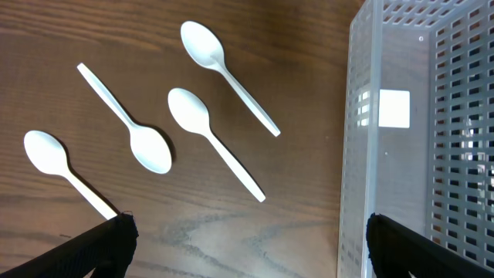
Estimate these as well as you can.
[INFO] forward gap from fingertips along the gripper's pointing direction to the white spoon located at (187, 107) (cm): 21.1
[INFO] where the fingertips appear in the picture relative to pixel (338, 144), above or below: below
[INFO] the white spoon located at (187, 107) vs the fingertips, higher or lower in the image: higher
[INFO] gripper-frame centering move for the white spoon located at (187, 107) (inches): left by 2.8, down by 1.0
